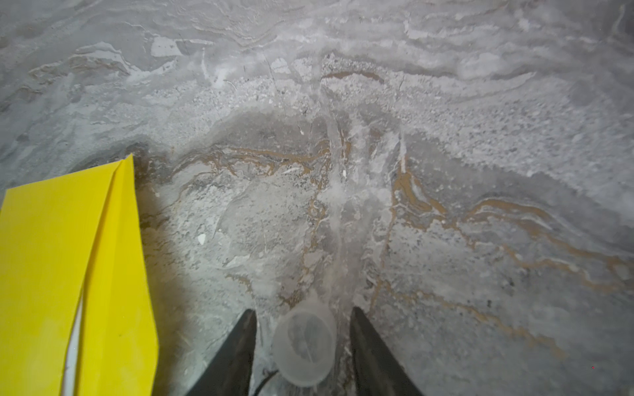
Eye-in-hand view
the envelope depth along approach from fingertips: 5.5 cm
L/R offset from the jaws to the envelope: left by 15.0 cm
